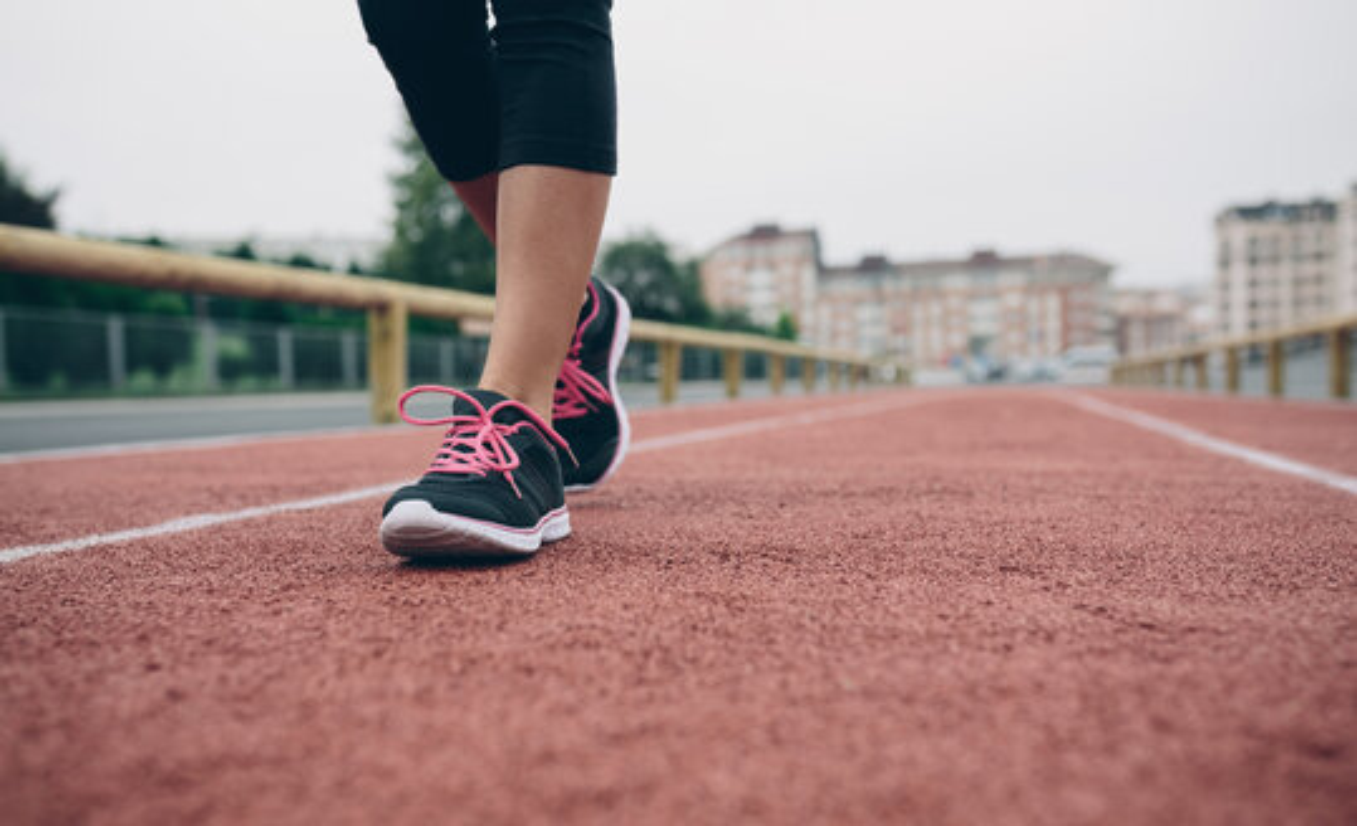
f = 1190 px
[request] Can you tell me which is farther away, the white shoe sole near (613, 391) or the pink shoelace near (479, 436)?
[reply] the white shoe sole
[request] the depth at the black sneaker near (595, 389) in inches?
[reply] approx. 43.7 inches
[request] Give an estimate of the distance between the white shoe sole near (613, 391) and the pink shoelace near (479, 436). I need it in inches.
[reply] approx. 10.6 inches
